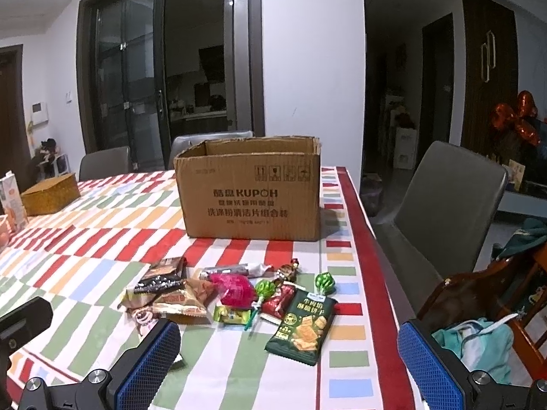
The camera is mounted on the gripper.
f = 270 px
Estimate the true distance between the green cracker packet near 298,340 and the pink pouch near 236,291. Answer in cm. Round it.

That's roughly 9 centimeters.

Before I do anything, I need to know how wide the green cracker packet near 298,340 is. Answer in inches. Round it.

Looks like 2 inches.

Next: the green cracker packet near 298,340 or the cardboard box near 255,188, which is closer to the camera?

It's the green cracker packet.

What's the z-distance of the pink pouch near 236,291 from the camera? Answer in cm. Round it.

Close to 30 centimeters.

